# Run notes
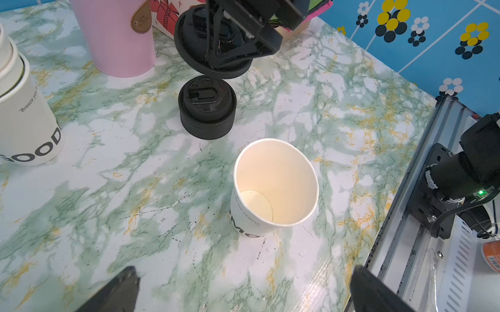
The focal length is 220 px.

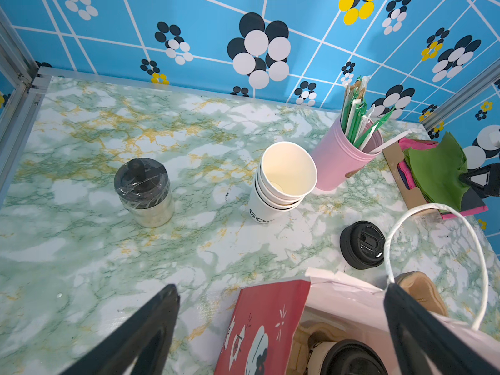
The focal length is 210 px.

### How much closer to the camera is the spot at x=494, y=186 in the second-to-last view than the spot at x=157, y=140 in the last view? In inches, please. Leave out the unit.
6.1

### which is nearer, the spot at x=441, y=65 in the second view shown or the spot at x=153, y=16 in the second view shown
spot at x=153, y=16 in the second view shown

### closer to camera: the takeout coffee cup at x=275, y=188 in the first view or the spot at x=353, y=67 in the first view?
takeout coffee cup at x=275, y=188 in the first view

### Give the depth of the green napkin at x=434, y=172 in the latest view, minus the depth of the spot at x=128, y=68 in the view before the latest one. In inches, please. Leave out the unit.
7.0

